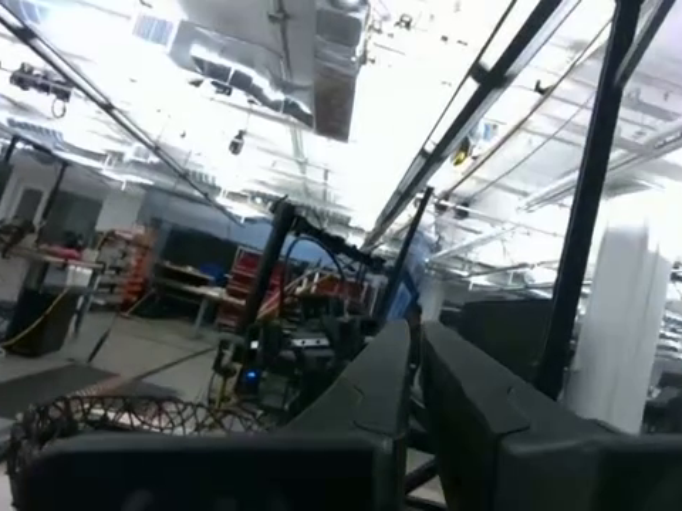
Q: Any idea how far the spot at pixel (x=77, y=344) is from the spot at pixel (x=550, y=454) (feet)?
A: 12.8 feet.
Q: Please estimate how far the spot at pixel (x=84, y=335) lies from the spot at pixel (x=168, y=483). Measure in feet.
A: 13.5 feet.
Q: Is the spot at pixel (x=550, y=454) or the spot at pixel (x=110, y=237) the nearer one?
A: The spot at pixel (x=550, y=454).
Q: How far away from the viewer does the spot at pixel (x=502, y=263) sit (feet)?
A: 13.9 feet.
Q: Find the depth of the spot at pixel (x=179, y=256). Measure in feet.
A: 14.8 feet.
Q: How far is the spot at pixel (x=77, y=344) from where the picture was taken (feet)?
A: 11.2 feet.
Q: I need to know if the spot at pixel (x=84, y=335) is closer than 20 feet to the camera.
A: Yes.
